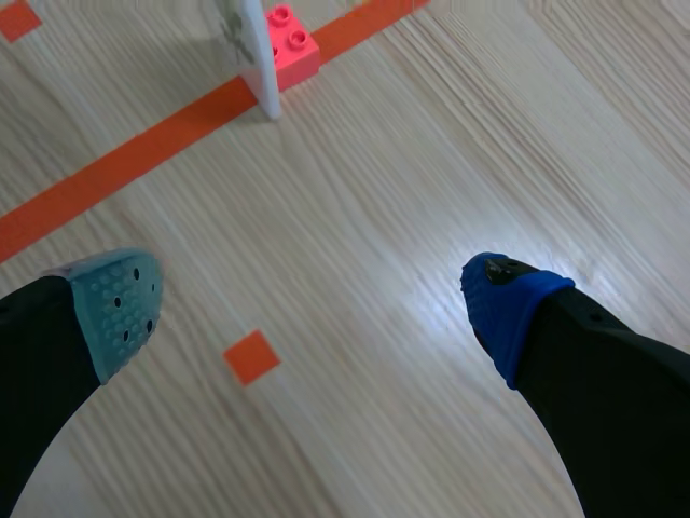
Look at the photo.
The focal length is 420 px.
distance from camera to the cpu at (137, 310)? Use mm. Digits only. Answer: Not in view.
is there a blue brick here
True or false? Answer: False.
